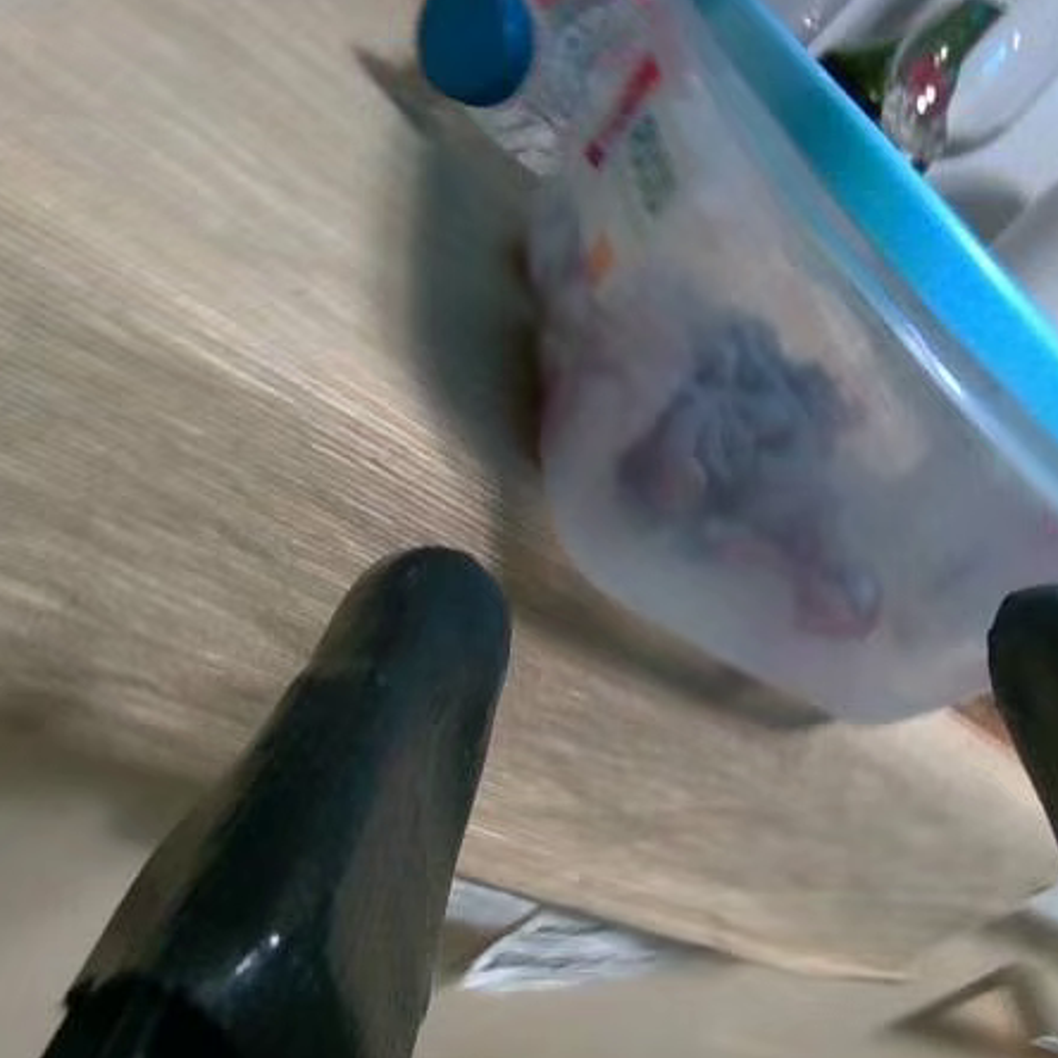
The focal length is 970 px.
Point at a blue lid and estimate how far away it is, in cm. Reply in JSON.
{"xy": [477, 22], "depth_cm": 22.2}
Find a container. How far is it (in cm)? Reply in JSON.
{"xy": [828, 439], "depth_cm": 14.3}
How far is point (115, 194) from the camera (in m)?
0.135
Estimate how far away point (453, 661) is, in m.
0.086
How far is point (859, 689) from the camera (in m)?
0.185
